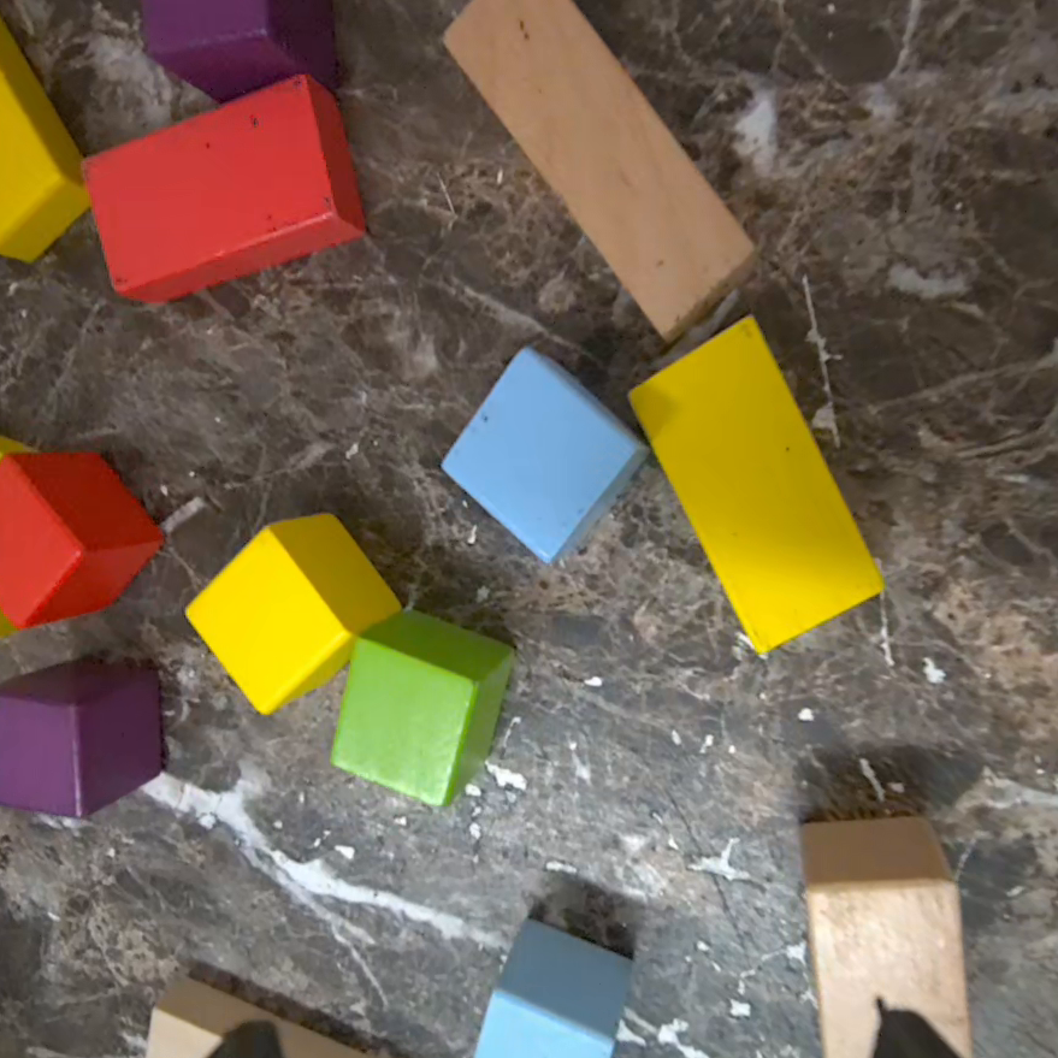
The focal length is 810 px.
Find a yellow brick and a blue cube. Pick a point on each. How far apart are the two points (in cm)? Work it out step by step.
Yellow brick: pixel (730, 436), depth ≈ 16.9 cm
Blue cube: pixel (545, 456), depth ≈ 16.3 cm
Offset across the image ≈ 3.9 cm
Depth offset = 16.9 - 16.3 = 0.6 cm
Straight-line distance = √(offset across the image² + depth offset²) = √(3.9² + 0.6²) = 3.9 cm
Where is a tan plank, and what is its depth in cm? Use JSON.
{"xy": [529, 49], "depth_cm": 16.6}
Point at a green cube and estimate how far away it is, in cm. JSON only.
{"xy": [425, 691], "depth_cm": 17.7}
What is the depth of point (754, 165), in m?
0.17
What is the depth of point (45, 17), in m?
0.20
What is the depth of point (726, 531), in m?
0.17
